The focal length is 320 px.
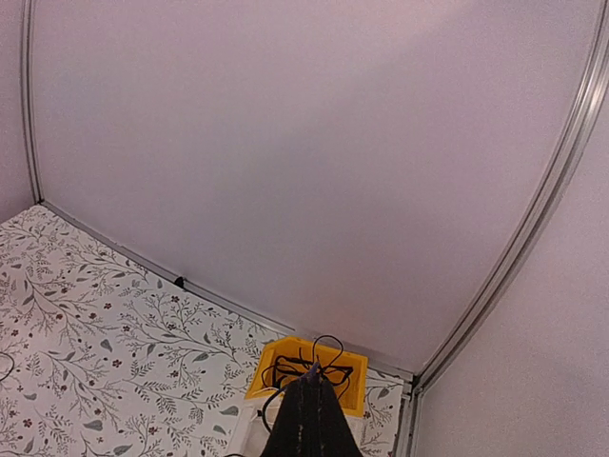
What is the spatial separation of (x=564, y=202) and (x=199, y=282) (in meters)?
0.702

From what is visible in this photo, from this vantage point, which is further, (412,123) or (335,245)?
(335,245)

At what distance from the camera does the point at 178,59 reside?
0.473 meters

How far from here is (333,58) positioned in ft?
1.326

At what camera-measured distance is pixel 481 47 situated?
1.092 ft

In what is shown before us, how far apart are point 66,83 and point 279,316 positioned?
745 mm

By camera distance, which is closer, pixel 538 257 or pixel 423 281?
pixel 538 257

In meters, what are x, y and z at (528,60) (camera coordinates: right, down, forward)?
(0.291, -0.217, 0.316)

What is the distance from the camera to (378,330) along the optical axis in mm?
593

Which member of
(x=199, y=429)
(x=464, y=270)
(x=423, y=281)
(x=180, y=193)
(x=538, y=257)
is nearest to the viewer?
(x=538, y=257)

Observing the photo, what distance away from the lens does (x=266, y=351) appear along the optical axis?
1.743 ft

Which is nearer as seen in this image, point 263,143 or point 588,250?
point 588,250

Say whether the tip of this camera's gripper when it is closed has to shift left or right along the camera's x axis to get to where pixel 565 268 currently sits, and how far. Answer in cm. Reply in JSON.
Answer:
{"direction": "right", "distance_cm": 31.0}

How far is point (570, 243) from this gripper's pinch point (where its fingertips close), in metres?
0.386

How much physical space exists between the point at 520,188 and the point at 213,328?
584 millimetres

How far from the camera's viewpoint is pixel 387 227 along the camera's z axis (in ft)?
1.616

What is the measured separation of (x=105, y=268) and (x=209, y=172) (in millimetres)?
357

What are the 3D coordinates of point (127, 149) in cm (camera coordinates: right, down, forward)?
(-37.3, -16.2, 59.4)

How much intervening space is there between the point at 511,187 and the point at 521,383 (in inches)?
10.49

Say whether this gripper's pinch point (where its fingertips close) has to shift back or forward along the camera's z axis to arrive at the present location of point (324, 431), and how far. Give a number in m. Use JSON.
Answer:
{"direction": "back", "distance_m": 0.029}

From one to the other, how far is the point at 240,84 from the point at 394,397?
2.001ft

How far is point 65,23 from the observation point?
0.503 meters

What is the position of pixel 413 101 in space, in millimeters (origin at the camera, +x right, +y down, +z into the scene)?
(144, -168, 397)

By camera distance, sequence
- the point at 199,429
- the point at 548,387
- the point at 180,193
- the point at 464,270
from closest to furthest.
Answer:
1. the point at 548,387
2. the point at 199,429
3. the point at 464,270
4. the point at 180,193

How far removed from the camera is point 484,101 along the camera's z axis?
36.3 centimetres

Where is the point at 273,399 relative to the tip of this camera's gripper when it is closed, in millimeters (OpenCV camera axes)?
(-48, 195, 327)

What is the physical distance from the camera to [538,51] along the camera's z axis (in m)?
0.305
